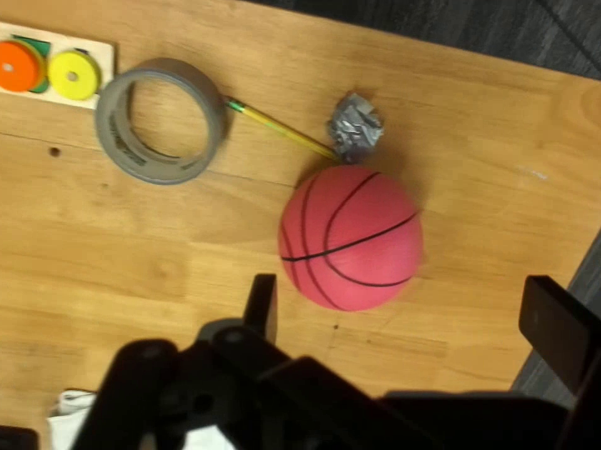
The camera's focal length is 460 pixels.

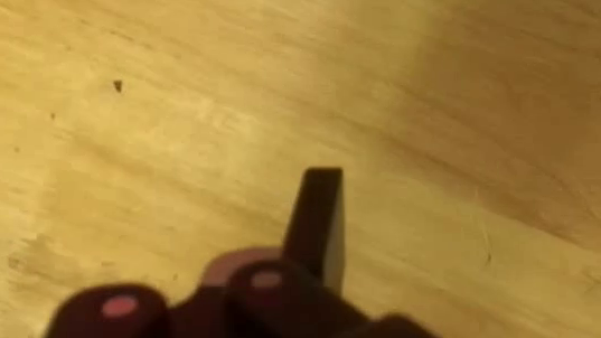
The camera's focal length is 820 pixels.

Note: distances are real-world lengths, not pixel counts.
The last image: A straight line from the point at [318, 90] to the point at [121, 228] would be 9.3 centimeters long.
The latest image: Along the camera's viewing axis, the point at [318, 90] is 30.0 centimeters out.
